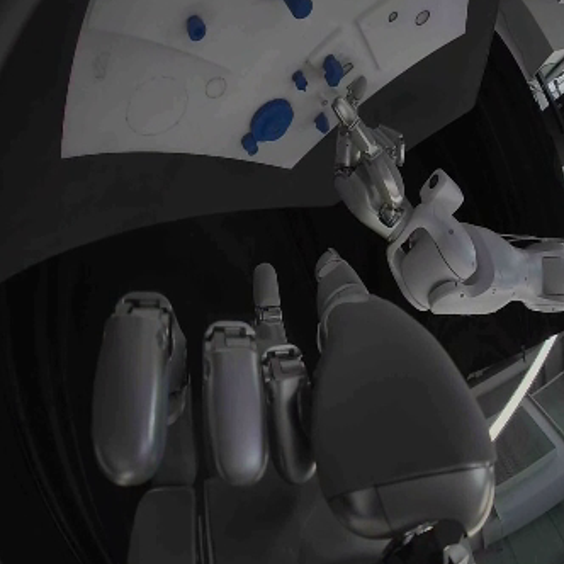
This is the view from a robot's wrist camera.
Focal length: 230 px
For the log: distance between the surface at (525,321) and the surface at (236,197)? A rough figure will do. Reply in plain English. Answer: roughly 156 cm
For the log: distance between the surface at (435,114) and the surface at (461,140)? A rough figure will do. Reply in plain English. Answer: roughly 89 cm
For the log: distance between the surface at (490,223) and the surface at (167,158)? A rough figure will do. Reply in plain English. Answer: roughly 158 cm
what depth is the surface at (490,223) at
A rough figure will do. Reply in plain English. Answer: It's roughly 100 cm from the lens.
